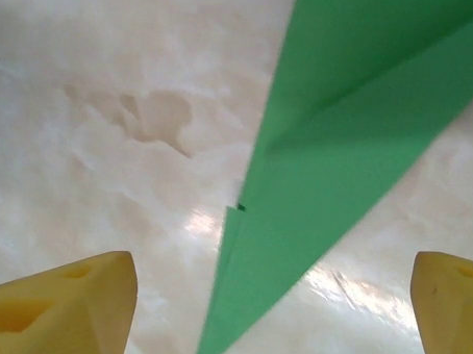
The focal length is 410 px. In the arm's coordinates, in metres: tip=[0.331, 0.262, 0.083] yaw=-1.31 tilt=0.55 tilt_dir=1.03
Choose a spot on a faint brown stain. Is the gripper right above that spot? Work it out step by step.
Faint brown stain: at (152, 114)
Where the gripper would land: (337, 206)
Gap right in the image ~ -0.090 m
Gap up in the image ~ 0.031 m
Image right, in the arm's axes = (cos(yaw), sin(yaw)) = (cos(-1.31), sin(-1.31)) = (0.258, -0.966)
Image up, in the arm's axes = (-sin(yaw), cos(yaw)) = (0.966, 0.258)
Move = gap right * image right + gap up * image up = -0.090 * (0.258, -0.966) + 0.031 * (0.966, 0.258) = (0.007, 0.095) m
Target = tip + move = (0.331, 0.262) + (0.007, 0.095) = (0.338, 0.357) m
Length of the move = sqrt(0.007**2 + 0.095**2) = 0.095 m
Lined up (within 0.02 m)? 0.095 >= 0.02, so no
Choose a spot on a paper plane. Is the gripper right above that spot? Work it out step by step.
Paper plane: at (356, 145)
Where the gripper would land: (337, 206)
Gap right in the image ~ 0.007 m
Gap up in the image ~ 0.023 m
Image right, in the arm's axes = (cos(yaw), sin(yaw)) = (cos(-1.31), sin(-1.31)) = (0.258, -0.966)
Image up, in the arm's axes = (-sin(yaw), cos(yaw)) = (0.966, 0.258)
Move = gap right * image right + gap up * image up = 0.007 * (0.258, -0.966) + 0.023 * (0.966, 0.258) = (0.024, -0.001) m
Target = tip + move = (0.331, 0.262) + (0.024, -0.001) = (0.355, 0.261) m
Length of the move = sqrt(0.024**2 + (-0.001)**2) = 0.024 m
Lined up (within 0.02 m)? 0.024 >= 0.02, so no
